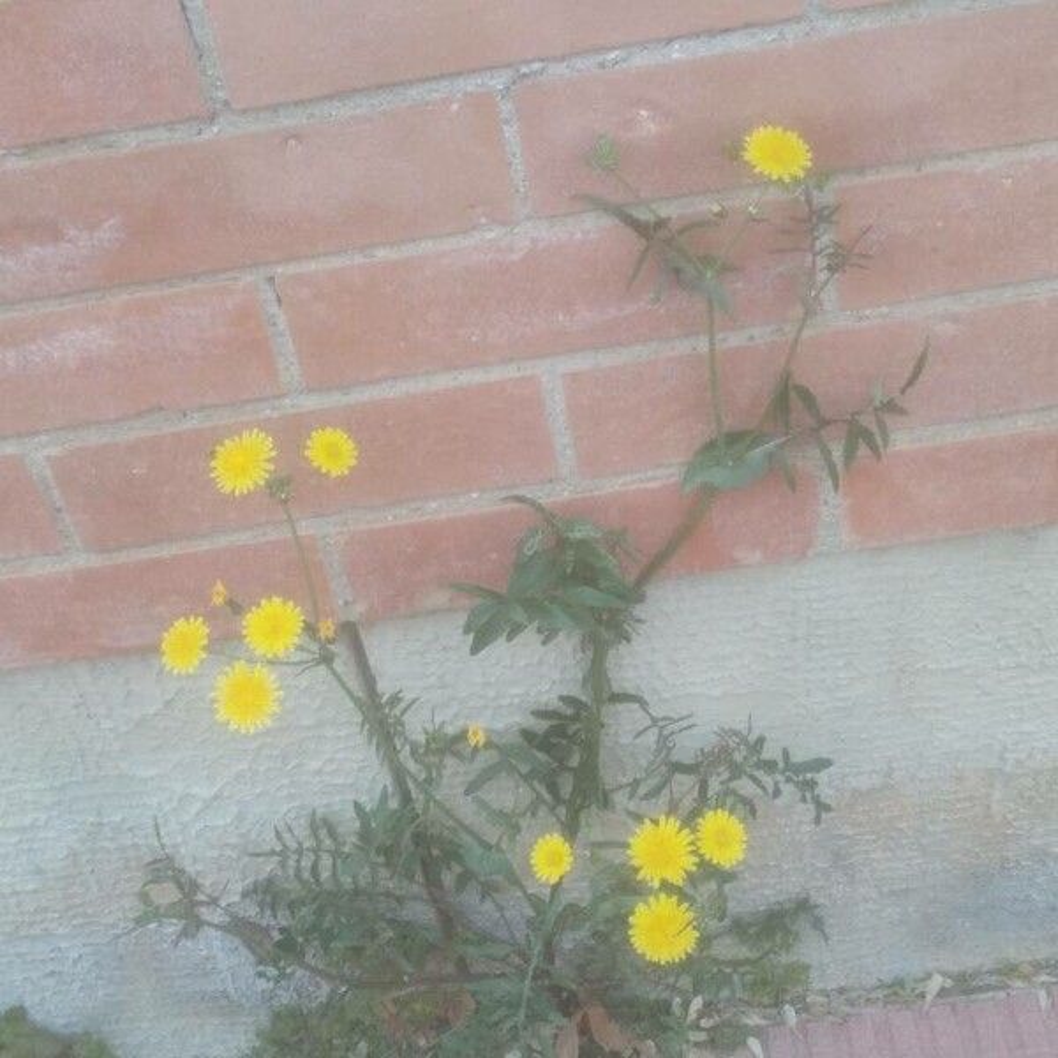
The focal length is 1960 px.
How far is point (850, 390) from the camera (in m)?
0.901
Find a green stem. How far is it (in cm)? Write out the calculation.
Position in the image: (302, 558)
Endpoints: (284, 499), (318, 625)
Size in the image = sqrt((318 - 284)^2 + (625 - 499)^2) = 131 px
Actual size ≈ 6.0 cm
Distance = focal length * actual size / size in the image = 1960 * 6.0 / 131 = 89.8 cm
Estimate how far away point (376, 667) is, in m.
0.970
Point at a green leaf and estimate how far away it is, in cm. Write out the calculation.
Position in the image: (732, 461)
Endpoints: (683, 478), (785, 441)
Size in the image = sqrt((785 - 683)^2 + (478 - 441)^2) = 109 px
Actual size ≈ 5.0 cm
Distance = focal length * actual size / size in the image = 1960 * 5.0 / 109 = 89.9 cm
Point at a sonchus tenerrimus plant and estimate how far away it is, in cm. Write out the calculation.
Position in the image: (535, 804)
Endpoints: (394, 1051), (810, 156)
Size in the image = sqrt((810 - 394)^2 + (1051 - 156)^2) = 987 px
Actual size ≈ 48.8 cm
Distance = focal length * actual size / size in the image = 1960 * 48.8 / 987 = 96.9 cm
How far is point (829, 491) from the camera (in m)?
0.929
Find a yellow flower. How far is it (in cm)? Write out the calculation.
Position in the image: (245, 697)
Endpoints: (244, 732), (249, 665)
Size in the image = sqrt((249 - 244)^2 + (732 - 665)^2) = 67 px
Actual size ≈ 3.0 cm
Distance = focal length * actual size / size in the image = 1960 * 3.0 / 67 = 87.8 cm
